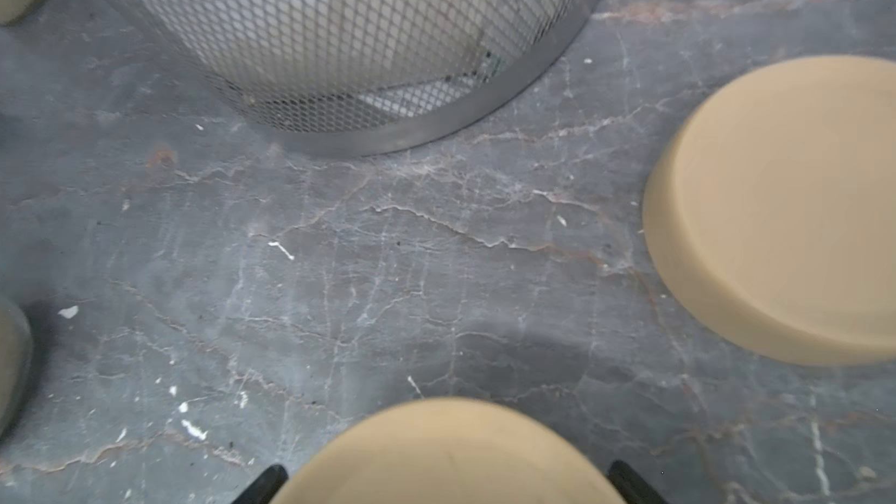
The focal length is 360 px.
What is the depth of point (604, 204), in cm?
13.0
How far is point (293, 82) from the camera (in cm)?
12.8
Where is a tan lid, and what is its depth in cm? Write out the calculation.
Position in the image: (810, 212)
Opposite edges: (811, 57), (811, 364)
Size in pixels = 364 - 57 = 307 px
True size: about 8.3 cm
Distance = focal length * true size / size in pixels = 360 * 8.3 / 307 = 9.7 cm
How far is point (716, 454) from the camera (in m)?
0.10
